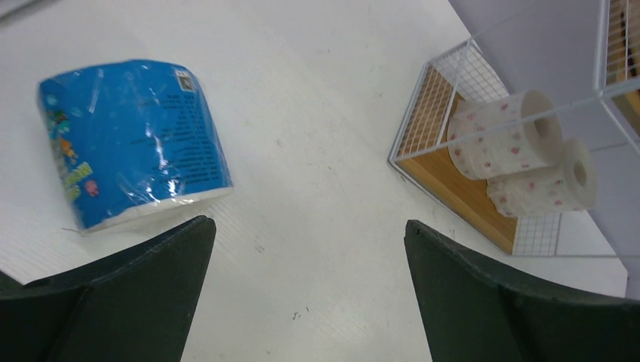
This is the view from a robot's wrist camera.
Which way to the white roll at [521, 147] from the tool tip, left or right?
Right

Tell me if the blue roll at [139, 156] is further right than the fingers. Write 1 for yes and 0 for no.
0

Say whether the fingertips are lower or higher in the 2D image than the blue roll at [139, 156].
Lower

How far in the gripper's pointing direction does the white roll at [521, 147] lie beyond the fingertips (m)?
0.227 m

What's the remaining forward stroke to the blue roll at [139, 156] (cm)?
6.1 cm

